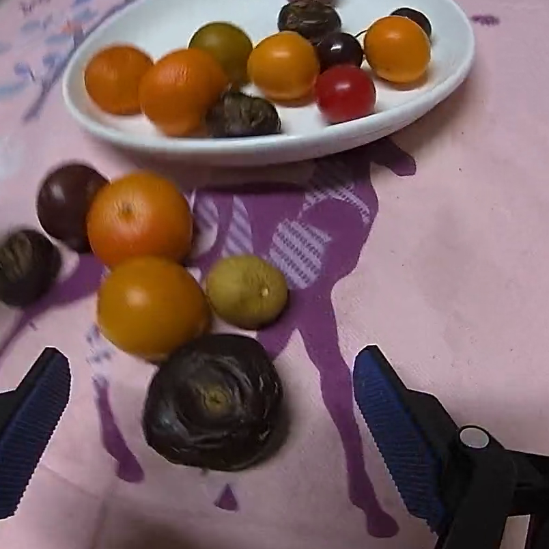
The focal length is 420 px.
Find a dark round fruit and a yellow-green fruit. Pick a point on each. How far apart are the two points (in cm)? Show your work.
Dark round fruit: pixel (64, 199), depth ≈ 17.7 cm
Yellow-green fruit: pixel (246, 288), depth ≈ 14.0 cm
Difference in the image plane ≈ 8.4 cm
Depth difference = 17.7 − 14.0 = 3.7 cm
Straight-line distance = √(difference in the image plane² + depth difference²) = √(8.4² + 3.7²) = 9.2 cm
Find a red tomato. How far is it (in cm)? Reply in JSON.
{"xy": [345, 88], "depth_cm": 17.3}
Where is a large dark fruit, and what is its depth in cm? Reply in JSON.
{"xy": [216, 412], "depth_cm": 11.5}
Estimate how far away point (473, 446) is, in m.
0.06
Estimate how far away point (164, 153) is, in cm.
17.5
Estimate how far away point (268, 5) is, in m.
0.30
